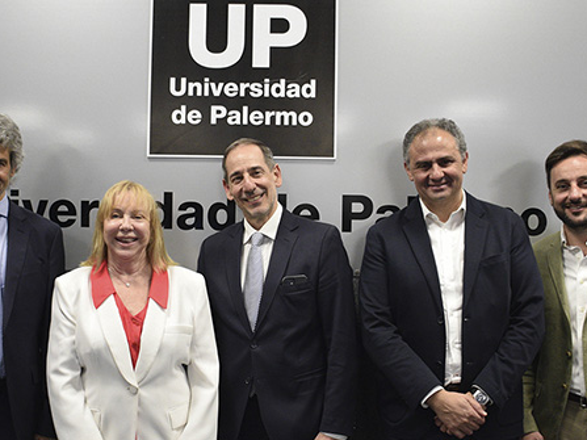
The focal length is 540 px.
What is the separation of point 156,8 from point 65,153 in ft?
2.45

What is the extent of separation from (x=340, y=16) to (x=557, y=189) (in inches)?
44.2

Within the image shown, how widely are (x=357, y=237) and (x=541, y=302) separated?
752 millimetres

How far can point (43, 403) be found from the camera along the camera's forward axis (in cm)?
180

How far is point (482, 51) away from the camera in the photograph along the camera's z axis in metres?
2.37

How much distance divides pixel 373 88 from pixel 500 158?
2.03 ft

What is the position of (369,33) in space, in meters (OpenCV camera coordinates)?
(0.33, -0.80, 2.35)

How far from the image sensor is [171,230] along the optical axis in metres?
2.29

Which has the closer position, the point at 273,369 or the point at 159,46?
the point at 273,369

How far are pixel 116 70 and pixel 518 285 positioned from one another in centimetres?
181

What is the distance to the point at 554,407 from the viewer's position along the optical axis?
1940 millimetres

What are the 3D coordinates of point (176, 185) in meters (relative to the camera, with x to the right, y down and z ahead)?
(-0.51, -0.15, 2.30)

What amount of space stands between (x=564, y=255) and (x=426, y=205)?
1.82 feet

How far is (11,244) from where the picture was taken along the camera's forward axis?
70.6 inches

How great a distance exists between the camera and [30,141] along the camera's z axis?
7.52ft

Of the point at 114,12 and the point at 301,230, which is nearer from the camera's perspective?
the point at 301,230

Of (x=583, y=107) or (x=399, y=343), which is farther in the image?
(x=583, y=107)

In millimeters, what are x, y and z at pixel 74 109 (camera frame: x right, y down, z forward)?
(-959, -482, 2296)

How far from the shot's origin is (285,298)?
1818mm

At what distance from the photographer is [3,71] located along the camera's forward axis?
2.29m

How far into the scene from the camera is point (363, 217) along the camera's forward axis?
7.62ft
